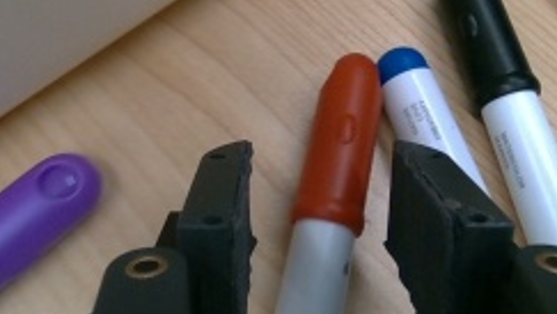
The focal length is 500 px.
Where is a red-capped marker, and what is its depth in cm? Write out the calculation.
Location: (328, 207)
Endpoints: (295, 235), (351, 246)
Span in pixels = √((351 - 295)² + (246 - 235)²) = 57 px
Real span ≈ 1.3 cm
Distance = focal length × real span / span in pixels = 500 × 1.3 / 57 = 11.4 cm
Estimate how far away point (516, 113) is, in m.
0.125
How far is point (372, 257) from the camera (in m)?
0.123
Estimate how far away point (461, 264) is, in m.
0.069
